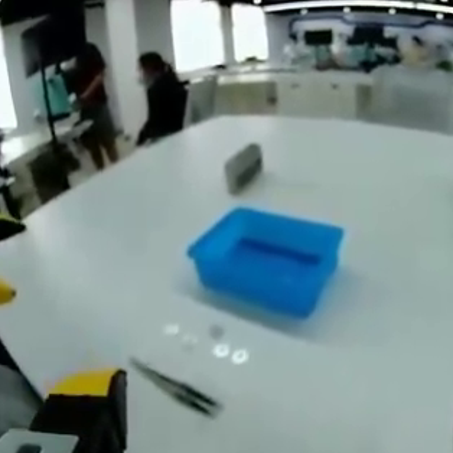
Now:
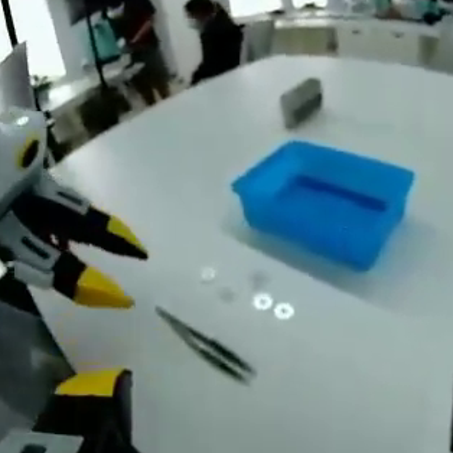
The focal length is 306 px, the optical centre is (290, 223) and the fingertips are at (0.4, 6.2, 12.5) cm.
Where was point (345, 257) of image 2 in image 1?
[288, 307]
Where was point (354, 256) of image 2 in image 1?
[295, 305]
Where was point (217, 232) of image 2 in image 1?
[175, 294]
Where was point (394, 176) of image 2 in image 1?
[327, 234]
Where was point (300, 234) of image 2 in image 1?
[249, 290]
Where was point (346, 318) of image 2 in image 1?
[294, 357]
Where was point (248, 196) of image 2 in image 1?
[202, 261]
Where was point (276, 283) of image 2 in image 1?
[231, 333]
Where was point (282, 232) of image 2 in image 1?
[232, 290]
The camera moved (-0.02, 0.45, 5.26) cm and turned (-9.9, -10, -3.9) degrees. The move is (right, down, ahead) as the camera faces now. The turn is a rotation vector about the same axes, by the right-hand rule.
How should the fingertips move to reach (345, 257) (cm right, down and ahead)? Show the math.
Match in image 1: (288, 307)
Lens distortion: small
Without the rotation = (288, 307) rotated by (9.9, 10, 3.9) degrees = (337, 254)
Parallax in x = 337 - 345 = -8 px, too small to triangulate
Depth by eye ≈ 29.0 cm
Right of the camera = (x - centre x) × depth / focal length = (345 - 290) × 29.0 / 306 = 5.2 cm
Down from the camera = (y - centre y) × depth / focal length = (257 - 223) × 29.0 / 306 = 3.2 cm
From the fingertips = (right, down, depth) - fingertips = (5.2, 3.2, 29.0) - (0.4, 6.2, 12.5) = (4.8, -3.0, 16.5) cm
If I closed now, would that point be between the fingertips? no
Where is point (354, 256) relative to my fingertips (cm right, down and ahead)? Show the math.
Match in image 1: (295, 305)
Lens distortion: small
Without the rotation = (295, 305) rotated by (9.9, 10, 3.9) degrees = (344, 253)
Parallax in x = 344 - 354 = -10 px
Pixels from centre = 344 - 290 = 54 px
Depth = (focal length × move right - pixels from centre × move ahead) / parallax = (306 × (-0.02) - 54 × 5.26) / (-10) = (-6.12 - 284.04) / (-10) = -290.16 / (-10) = 29.0 cm
Right of the camera = (x - centre x) × depth / focal length = (354 - 290) × 29.0 / 306 = 6.1 cm
Down from the camera = (y - centre y) × depth / focal length = (256 - 223) × 29.0 / 306 = 3.1 cm
From the fingertips = (right, down, depth) - fingertips = (6.1, 3.1, 29.0) - (0.4, 6.2, 12.5) = (5.7, -3.1, 16.5) cm
If I closed now, would that point be between the fingertips? no
